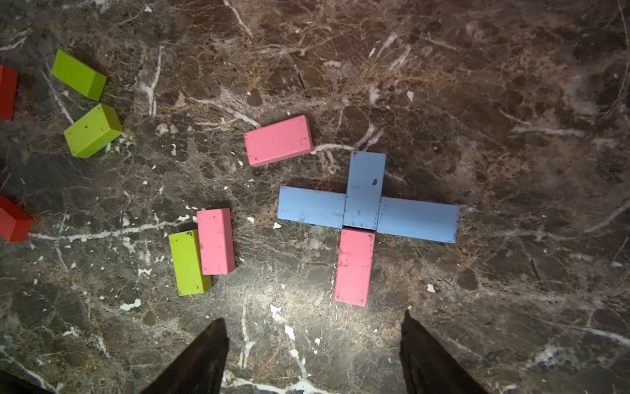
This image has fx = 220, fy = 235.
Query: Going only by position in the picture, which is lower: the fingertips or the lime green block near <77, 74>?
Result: the fingertips
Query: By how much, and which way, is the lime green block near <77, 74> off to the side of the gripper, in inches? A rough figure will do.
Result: left 10 in
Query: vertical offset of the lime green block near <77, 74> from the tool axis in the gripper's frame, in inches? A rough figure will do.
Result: up 4 in
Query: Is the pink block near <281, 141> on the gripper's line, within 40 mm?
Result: no
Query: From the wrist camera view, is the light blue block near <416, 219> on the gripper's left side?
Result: no
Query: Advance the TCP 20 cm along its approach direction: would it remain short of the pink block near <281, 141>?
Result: no
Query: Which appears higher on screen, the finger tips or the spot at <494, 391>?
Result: the finger tips
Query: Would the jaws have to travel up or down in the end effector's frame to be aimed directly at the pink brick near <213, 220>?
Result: down
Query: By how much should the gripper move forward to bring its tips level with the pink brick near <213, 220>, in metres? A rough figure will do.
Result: 0.12 m
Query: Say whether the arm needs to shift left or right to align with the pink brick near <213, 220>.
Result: left
